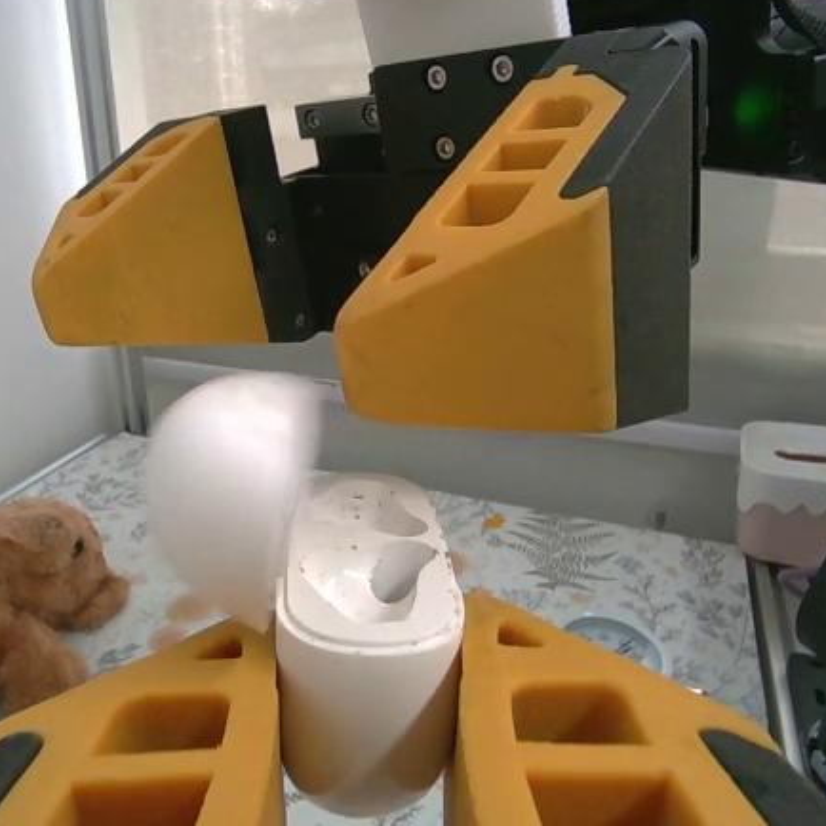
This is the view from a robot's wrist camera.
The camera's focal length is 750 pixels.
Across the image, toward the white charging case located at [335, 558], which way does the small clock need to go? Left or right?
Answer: left
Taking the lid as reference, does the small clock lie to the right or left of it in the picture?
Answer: right
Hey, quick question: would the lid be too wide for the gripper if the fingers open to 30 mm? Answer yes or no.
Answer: no
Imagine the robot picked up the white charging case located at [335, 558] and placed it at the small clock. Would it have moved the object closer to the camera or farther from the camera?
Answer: farther
